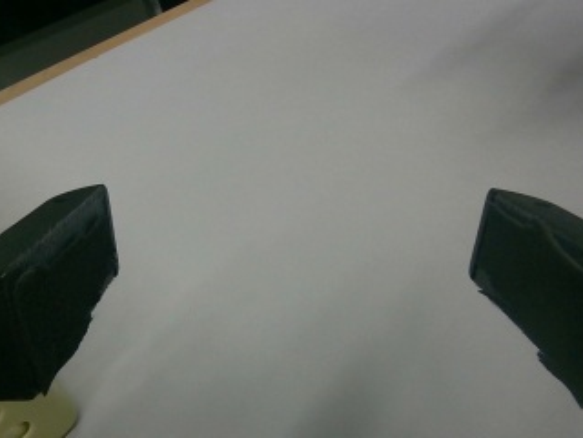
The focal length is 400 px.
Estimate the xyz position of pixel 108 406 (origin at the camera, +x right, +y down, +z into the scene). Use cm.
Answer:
(-6.9, 7.0, 14.3)

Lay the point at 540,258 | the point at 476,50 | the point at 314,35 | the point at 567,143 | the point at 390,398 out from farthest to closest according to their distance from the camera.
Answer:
the point at 314,35, the point at 476,50, the point at 567,143, the point at 390,398, the point at 540,258

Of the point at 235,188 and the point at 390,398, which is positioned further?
the point at 235,188

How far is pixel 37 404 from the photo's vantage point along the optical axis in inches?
4.84

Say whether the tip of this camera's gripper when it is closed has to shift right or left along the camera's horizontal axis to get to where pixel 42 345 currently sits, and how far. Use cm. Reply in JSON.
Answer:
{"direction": "left", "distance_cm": 4.0}

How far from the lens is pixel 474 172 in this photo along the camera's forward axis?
202 millimetres

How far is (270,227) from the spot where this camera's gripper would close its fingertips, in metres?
0.09

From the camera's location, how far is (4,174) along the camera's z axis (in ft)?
0.86

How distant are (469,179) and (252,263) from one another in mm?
113

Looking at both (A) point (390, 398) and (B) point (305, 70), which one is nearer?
(A) point (390, 398)

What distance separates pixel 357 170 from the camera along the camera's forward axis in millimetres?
219

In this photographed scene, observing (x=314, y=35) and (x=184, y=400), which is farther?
(x=314, y=35)

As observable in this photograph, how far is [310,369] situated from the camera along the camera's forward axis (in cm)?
14.6

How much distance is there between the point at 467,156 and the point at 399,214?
0.173 feet

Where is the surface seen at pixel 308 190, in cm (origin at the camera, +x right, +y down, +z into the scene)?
(0.9, -1.5, 21.3)

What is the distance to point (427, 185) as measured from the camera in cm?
20.3

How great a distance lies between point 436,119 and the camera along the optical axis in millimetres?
241

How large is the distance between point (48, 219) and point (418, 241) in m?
0.15

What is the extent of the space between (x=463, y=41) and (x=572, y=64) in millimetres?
74

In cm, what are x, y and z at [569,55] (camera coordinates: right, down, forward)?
(18.1, -10.7, 27.0)

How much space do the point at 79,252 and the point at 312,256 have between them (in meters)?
0.12

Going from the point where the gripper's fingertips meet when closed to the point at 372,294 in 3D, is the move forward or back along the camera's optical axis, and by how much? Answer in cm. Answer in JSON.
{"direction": "forward", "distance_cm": 5.7}

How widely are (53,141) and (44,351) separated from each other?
0.27 meters

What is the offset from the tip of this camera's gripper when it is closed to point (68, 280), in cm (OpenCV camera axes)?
(-4.0, 1.6, -3.4)

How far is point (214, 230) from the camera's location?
0.20m

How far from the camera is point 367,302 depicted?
16.2 cm

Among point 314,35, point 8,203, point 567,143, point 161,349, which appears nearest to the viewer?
point 161,349
